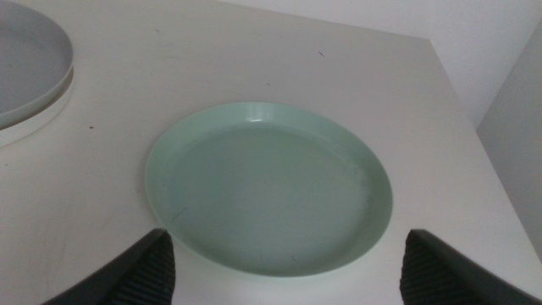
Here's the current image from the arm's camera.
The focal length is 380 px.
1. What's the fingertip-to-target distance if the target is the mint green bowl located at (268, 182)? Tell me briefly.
7.8 inches.
